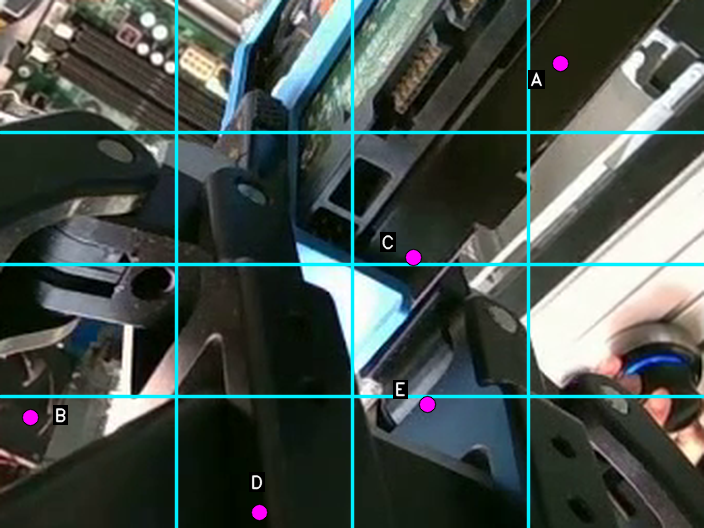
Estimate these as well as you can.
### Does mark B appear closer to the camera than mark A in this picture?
nope

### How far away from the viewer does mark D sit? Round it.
0.07 meters

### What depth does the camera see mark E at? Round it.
0.13 meters

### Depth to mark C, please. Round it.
0.14 meters

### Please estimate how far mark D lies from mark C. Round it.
0.07 meters

